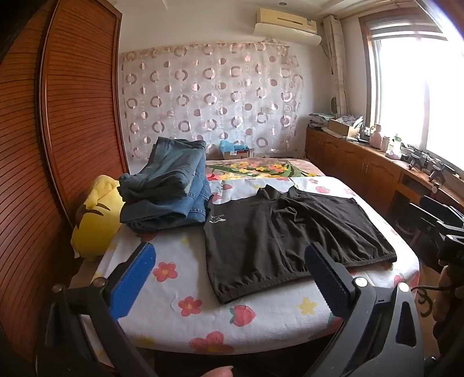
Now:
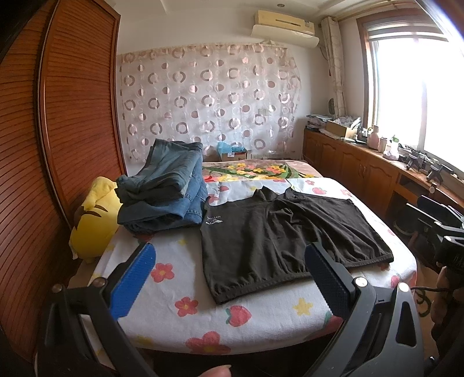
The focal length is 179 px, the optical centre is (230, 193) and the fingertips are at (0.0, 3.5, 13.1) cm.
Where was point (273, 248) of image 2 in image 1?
[277, 246]
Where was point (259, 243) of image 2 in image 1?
[263, 242]
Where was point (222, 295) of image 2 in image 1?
[226, 295]
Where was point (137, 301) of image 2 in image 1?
[138, 301]
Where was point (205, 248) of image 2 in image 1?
[208, 247]
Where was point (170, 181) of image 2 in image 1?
[173, 179]
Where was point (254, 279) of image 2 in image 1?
[258, 279]
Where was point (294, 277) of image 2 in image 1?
[298, 276]
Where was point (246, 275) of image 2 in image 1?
[250, 275]
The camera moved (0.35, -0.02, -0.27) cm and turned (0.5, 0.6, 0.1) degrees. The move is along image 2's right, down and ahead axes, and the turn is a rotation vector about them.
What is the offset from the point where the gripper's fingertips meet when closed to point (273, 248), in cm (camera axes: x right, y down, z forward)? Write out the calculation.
In image 1: (277, 246)
Lens distortion: small
With the camera's turn undone = (277, 246) rotated by (-0.5, -0.6, -0.1) degrees = (275, 247)
Shift in x = 275 - 273 = 2 px, too small to triangulate
Estimated depth ~ 30.1 cm
Right of the camera ~ 7.7 cm
Down from the camera ~ 9.8 cm
From the fingertips = (right, down, depth) - fingertips = (7.7, 9.8, 30.1) - (0.0, 3.5, 13.1) = (7.7, 6.3, 17.0) cm
Would the fingertips close on that exact spot? no
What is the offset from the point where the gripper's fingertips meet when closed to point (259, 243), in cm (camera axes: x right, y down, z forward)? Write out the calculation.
In image 1: (263, 242)
Lens distortion: small
With the camera's turn undone = (263, 242) rotated by (-0.5, -0.6, -0.1) degrees = (261, 244)
Shift in x = 261 - 259 = 2 px, too small to triangulate
Estimated depth ~ 30.9 cm
Right of the camera ~ 5.3 cm
Down from the camera ~ 9.1 cm
From the fingertips = (right, down, depth) - fingertips = (5.3, 9.1, 30.9) - (0.0, 3.5, 13.1) = (5.3, 5.6, 17.8) cm
Would the fingertips close on that exact spot? no
